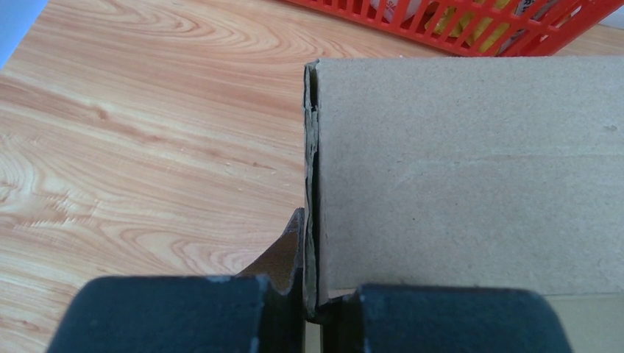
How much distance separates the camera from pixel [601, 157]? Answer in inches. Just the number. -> 2.7
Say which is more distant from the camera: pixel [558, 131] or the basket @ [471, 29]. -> basket @ [471, 29]
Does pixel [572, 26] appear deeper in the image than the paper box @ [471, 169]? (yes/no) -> yes
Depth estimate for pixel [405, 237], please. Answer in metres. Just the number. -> 0.060
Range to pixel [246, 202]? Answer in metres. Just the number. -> 0.261
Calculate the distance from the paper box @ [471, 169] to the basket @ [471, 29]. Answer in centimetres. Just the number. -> 24.7
